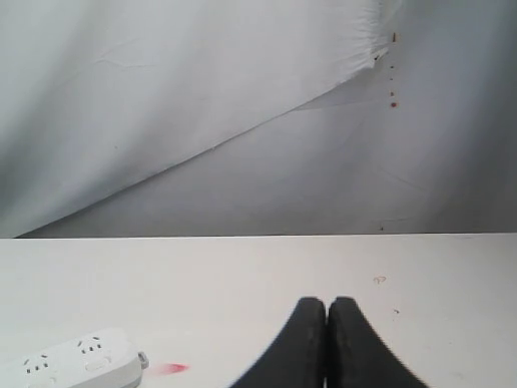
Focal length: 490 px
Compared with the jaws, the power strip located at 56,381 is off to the left.
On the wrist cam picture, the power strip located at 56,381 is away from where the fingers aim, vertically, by 188mm down.
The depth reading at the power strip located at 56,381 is 401mm.
